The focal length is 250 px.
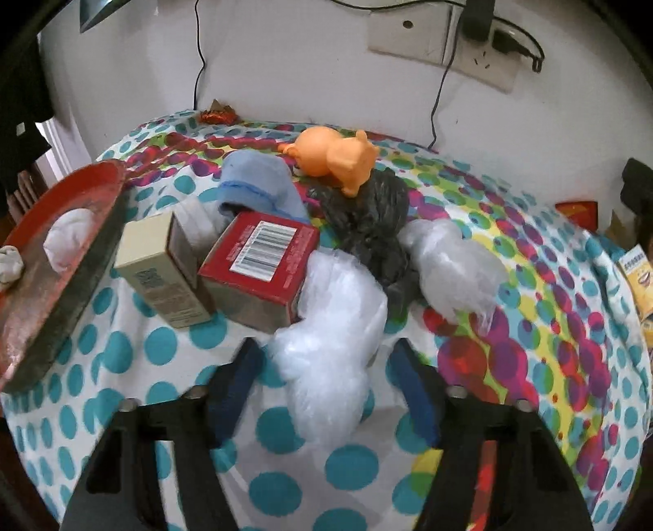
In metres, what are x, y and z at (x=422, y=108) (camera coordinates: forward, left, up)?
(0.233, -0.114, 0.200)

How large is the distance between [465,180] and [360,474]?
0.929ft

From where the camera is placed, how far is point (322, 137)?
0.185 meters

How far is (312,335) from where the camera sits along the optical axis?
0.092 m

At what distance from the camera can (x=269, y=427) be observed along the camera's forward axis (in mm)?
102

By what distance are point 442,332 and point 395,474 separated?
0.274 ft

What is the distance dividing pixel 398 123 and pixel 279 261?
10.45 inches

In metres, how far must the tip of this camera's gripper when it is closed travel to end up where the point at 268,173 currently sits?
0.111

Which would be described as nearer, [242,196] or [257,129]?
[242,196]

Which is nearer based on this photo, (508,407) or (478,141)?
(508,407)

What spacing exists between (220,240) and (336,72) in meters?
0.269

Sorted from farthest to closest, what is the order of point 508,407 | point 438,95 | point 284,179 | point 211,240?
point 438,95, point 284,179, point 211,240, point 508,407

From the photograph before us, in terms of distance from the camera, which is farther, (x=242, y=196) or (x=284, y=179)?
(x=284, y=179)

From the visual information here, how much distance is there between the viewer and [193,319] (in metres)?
0.126

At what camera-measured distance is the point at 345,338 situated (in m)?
0.092

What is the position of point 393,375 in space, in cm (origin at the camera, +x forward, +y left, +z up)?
(11.9, -3.5, -5.1)

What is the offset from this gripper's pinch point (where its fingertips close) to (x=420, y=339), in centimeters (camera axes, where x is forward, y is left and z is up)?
(0.2, -5.2, 0.1)

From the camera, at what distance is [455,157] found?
0.263 metres

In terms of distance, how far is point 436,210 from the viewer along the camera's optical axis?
0.199 m

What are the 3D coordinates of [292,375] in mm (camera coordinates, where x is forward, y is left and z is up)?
(86, 12, -36)

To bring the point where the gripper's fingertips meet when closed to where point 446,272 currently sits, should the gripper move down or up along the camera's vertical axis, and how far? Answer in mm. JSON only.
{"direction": "up", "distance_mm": 39}

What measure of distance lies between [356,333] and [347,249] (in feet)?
0.150

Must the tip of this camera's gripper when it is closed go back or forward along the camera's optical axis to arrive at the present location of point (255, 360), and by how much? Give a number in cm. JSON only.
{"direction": "back", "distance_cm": 2.2}

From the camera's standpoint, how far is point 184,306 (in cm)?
11.3

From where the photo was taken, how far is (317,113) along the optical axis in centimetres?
28.7

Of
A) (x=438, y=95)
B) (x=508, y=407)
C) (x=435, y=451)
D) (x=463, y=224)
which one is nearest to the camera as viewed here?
(x=508, y=407)

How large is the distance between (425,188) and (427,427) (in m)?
0.209
